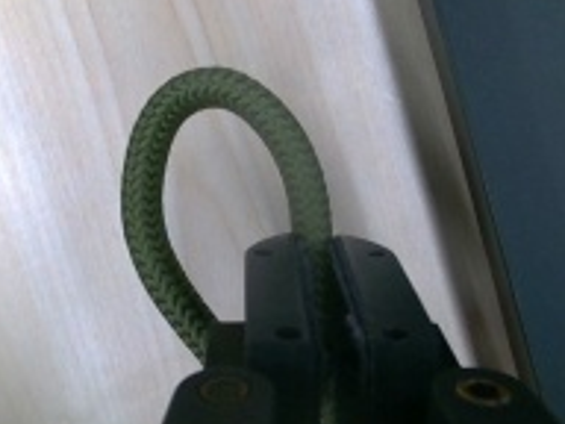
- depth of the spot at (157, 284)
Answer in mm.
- 102 millimetres
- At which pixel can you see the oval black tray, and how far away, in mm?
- not visible
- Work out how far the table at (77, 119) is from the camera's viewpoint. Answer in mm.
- 152 millimetres
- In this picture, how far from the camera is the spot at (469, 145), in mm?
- 140 millimetres
